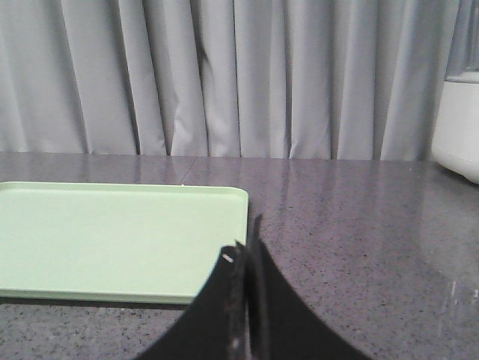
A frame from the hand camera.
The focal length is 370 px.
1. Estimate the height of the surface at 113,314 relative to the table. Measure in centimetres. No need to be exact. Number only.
0
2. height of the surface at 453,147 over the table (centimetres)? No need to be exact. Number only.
6
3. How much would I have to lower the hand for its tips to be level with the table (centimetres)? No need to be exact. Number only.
12
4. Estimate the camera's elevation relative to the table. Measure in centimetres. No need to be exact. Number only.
18
